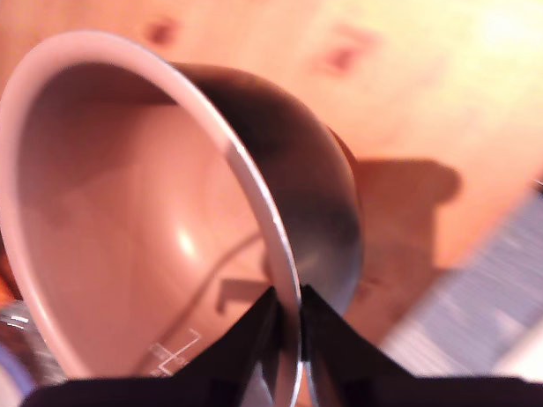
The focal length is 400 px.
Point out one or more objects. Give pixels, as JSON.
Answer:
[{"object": "pot", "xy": [165, 216]}]

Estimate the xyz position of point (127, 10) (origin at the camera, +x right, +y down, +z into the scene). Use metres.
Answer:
(-0.121, -0.162, 0.338)

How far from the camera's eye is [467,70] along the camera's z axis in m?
0.252

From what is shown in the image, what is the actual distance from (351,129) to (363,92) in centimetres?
2.7

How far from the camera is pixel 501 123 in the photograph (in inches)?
9.90

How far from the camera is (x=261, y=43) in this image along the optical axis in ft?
0.986

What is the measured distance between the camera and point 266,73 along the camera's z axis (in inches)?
12.01

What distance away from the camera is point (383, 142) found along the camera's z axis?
284mm

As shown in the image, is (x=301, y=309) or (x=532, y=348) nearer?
(x=301, y=309)

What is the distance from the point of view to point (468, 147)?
0.863 ft

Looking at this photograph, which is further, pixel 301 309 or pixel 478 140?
pixel 478 140

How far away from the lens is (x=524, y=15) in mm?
233

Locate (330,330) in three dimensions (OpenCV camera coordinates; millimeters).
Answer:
(14, 31, 98)

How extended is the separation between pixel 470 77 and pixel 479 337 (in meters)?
0.183

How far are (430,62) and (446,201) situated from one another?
0.305 feet

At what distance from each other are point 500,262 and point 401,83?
0.456 ft

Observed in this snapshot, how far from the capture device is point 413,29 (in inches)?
10.18

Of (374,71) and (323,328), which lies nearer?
(323,328)
